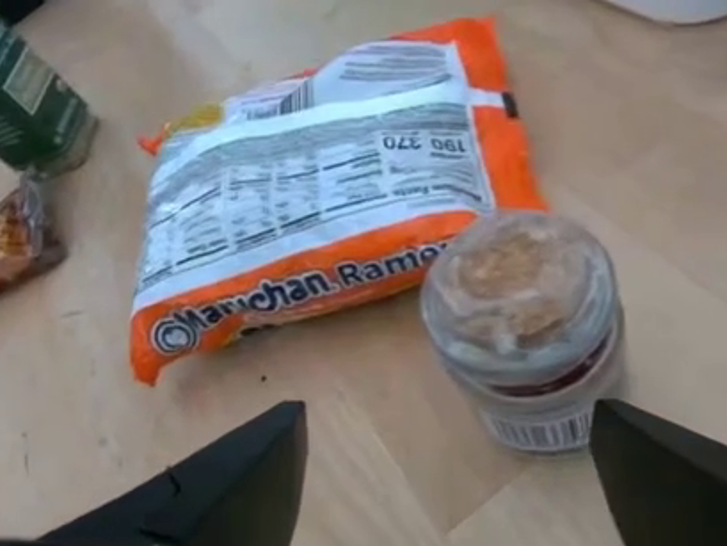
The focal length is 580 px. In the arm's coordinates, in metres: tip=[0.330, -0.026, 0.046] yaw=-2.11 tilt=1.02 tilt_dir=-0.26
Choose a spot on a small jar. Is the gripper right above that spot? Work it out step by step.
Small jar: at (521, 308)
Where the gripper would land: (508, 492)
Offset right in the image ~ 0.019 m
Offset up in the image ~ 0.016 m
Image right, in the arm's axes = (cos(yaw), sin(yaw)) = (cos(-2.11), sin(-2.11)) = (-0.513, -0.858)
Image up, in the arm's axes = (-sin(yaw), cos(yaw)) = (0.858, -0.513)
Move = offset right * image right + offset up * image up = 0.019 * (-0.513, -0.858) + 0.016 * (0.858, -0.513) = (0.004, -0.025) m
New position = tip + move = (0.330, -0.026) + (0.004, -0.025) = (0.334, -0.051) m
Length of the move = sqrt(0.004**2 + (-0.025)**2) = 0.025 m
Lined up (within 0.02 m)? 0.025 >= 0.02, so no
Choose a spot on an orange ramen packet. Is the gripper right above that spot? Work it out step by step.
Orange ramen packet: at (327, 175)
Where the gripper would land: (508, 492)
Offset right in the image ~ -0.038 m
Offset up in the image ~ 0.094 m
Image right, in the arm's axes = (cos(yaw), sin(yaw)) = (cos(-2.11), sin(-2.11)) = (-0.513, -0.858)
Image up, in the arm's axes = (-sin(yaw), cos(yaw)) = (0.858, -0.513)
Move = offset right * image right + offset up * image up = -0.038 * (-0.513, -0.858) + 0.094 * (0.858, -0.513) = (0.100, -0.016) m
New position = tip + move = (0.330, -0.026) + (0.100, -0.016) = (0.430, -0.042) m
Length of the move = sqrt(0.100**2 + (-0.016)**2) = 0.101 m
Lined up (within 0.02 m)? 0.101 >= 0.02, so no
